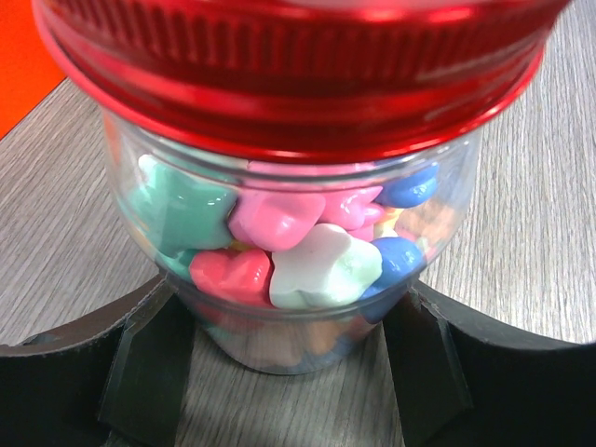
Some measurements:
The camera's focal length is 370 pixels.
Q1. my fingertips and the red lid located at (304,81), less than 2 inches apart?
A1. No

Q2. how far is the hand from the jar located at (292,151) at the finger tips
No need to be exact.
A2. Approximately 10 centimeters

